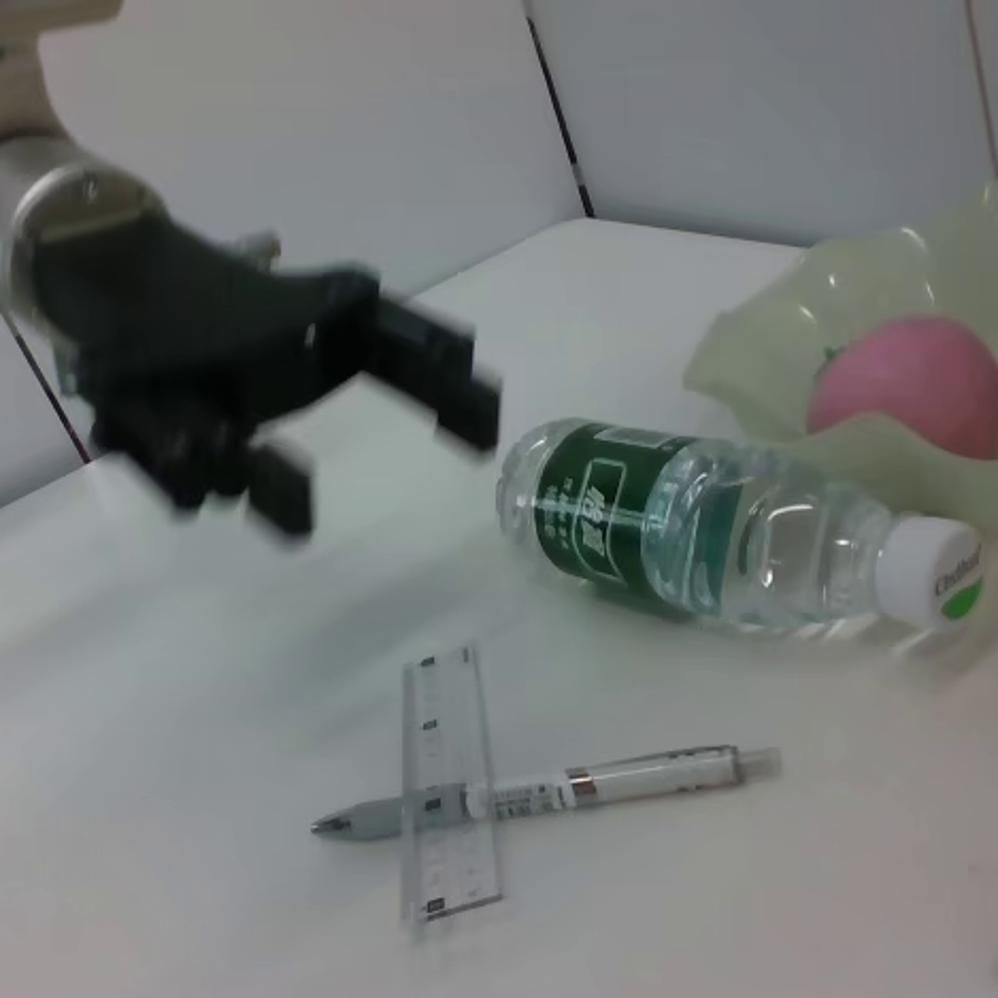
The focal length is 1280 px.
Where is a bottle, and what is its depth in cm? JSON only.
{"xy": [722, 530], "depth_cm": 41.7}
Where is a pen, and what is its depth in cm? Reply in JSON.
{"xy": [694, 767], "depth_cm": 38.3}
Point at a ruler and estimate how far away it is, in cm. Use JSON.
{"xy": [447, 850], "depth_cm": 40.1}
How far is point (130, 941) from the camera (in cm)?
42.0
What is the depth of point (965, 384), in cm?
43.5
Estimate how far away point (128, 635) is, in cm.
61.6
